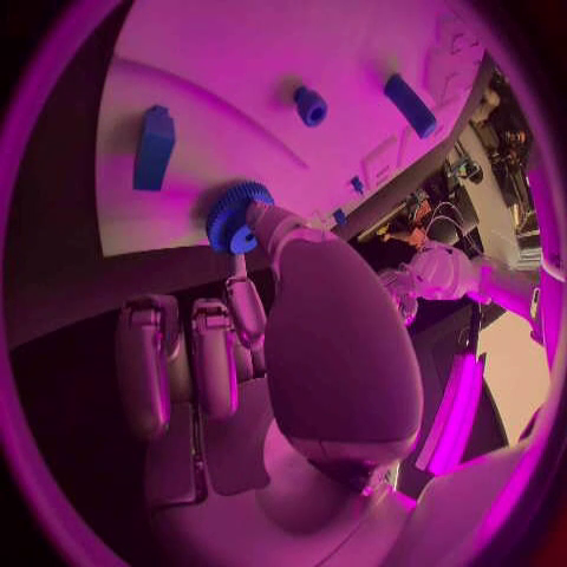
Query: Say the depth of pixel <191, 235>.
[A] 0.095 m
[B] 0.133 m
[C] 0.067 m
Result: [B]
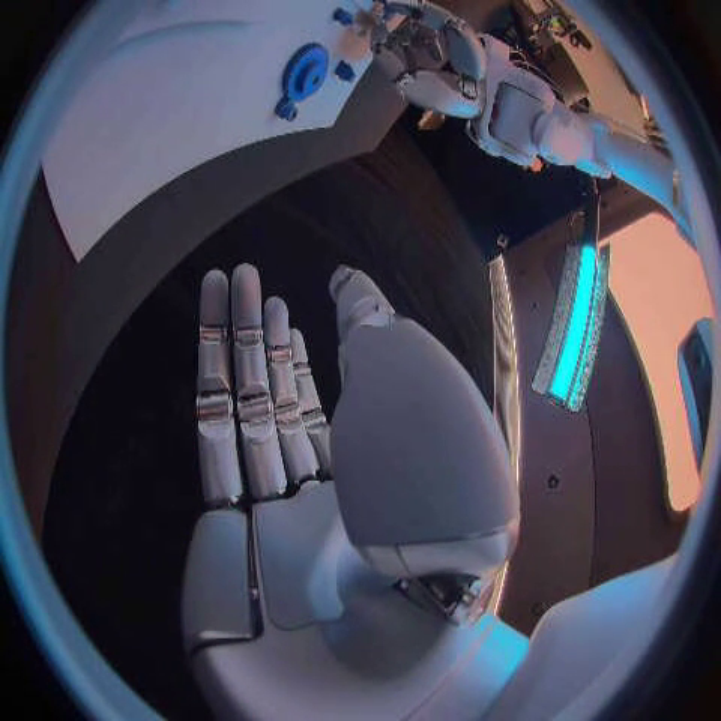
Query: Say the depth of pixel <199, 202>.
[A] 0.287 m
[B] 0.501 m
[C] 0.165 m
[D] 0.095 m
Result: [C]
